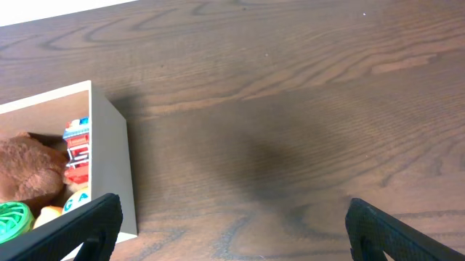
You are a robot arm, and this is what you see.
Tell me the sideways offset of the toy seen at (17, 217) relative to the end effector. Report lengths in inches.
9.2in to the left
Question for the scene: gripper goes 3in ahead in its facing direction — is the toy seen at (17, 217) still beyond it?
yes
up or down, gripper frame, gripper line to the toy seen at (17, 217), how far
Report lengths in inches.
4.8in down
